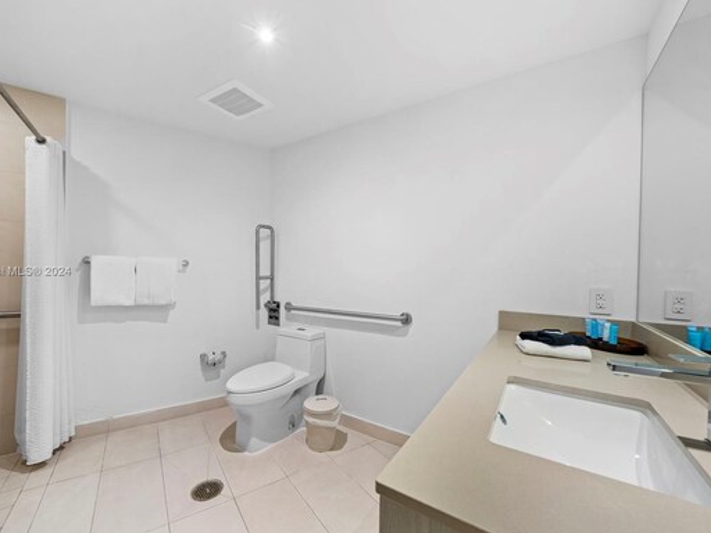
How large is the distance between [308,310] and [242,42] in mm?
1643

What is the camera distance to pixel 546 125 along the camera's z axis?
1.61 m

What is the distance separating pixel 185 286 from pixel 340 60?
1.80 m

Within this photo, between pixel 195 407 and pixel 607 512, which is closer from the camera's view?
pixel 607 512

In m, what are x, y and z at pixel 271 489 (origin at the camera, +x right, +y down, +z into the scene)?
(-0.42, 1.09, 1.53)

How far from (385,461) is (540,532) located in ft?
5.32

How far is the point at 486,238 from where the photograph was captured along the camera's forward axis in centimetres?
174

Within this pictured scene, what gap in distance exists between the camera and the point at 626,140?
1.44 m

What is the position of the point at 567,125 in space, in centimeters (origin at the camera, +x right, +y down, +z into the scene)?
(97, -65, 156)

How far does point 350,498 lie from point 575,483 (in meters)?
1.30

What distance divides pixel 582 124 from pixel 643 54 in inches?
12.5

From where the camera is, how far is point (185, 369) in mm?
2274

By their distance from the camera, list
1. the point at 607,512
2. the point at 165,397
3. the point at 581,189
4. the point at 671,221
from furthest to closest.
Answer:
the point at 165,397, the point at 581,189, the point at 671,221, the point at 607,512

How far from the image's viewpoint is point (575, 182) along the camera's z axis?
1.53 meters

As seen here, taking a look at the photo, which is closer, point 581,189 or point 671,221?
point 671,221

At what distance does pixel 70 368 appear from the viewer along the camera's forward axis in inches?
69.9

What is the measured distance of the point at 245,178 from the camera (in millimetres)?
2582

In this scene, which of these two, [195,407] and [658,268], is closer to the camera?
[658,268]

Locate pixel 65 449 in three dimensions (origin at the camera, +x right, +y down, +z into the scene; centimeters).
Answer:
(-169, 107, 175)

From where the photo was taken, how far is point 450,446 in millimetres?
596

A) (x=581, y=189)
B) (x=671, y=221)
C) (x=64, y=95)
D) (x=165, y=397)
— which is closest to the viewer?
(x=671, y=221)

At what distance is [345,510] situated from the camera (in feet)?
4.66

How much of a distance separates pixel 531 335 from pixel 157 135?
255 cm
